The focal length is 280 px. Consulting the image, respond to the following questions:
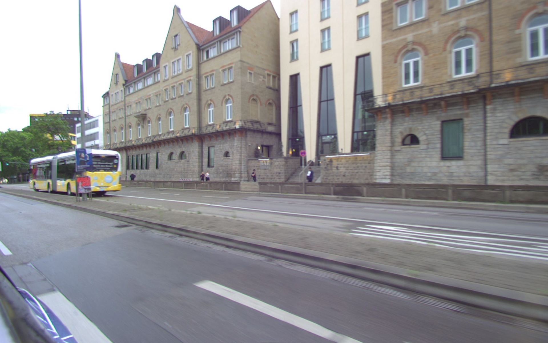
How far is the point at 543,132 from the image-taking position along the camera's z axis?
1422 cm

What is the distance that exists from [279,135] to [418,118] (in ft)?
55.0

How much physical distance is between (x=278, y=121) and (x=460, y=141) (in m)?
20.3

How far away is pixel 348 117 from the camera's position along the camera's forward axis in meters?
26.7

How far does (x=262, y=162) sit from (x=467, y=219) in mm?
20114

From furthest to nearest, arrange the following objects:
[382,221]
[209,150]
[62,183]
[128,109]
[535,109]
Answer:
1. [128,109]
2. [209,150]
3. [62,183]
4. [535,109]
5. [382,221]

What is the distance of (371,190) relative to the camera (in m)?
16.3

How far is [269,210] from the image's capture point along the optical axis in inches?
489

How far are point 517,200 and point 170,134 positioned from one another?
34.9 meters

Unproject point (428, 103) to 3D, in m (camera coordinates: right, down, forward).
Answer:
(9.90, -4.05, 17.71)

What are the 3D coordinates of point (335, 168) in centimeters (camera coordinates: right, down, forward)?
(524, -14, 2265)

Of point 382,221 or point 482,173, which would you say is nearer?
point 382,221

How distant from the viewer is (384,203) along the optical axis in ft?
49.5

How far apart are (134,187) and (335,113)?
26.6 metres

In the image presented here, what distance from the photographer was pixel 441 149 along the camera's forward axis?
56.8 feet

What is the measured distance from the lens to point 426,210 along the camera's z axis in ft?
38.9

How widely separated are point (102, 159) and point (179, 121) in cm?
1702

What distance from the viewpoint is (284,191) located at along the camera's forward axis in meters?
20.4

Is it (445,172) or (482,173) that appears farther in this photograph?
(445,172)

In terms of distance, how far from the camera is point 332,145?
2357 centimetres

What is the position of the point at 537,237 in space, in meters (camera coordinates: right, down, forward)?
(6.15, 1.51, 6.56)

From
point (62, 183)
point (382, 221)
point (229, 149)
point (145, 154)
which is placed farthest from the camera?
point (145, 154)

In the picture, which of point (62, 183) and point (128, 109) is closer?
point (62, 183)
